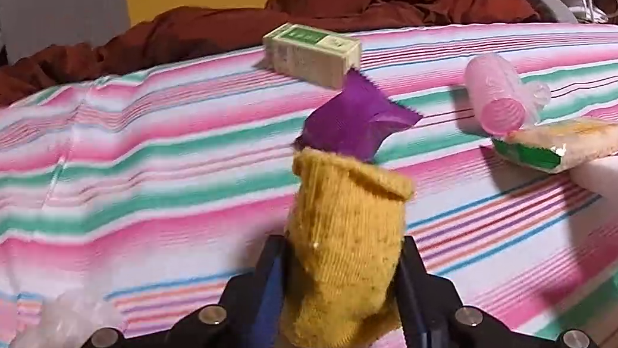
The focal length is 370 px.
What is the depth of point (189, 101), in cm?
25.7
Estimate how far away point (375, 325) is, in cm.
10.2
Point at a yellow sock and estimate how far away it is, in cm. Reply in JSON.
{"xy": [345, 223], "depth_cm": 9.3}
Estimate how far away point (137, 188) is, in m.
0.187
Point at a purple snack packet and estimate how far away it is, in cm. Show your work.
Pixel: (352, 124)
Edge pixels: (328, 101), (379, 146)
Apparent span = √((379 - 328)² + (146 - 101)²) = 68 px
Real span ≈ 3.6 cm
Distance from the camera = focal length · real span / apparent span = 370 · 3.6 / 68 = 19.6 cm
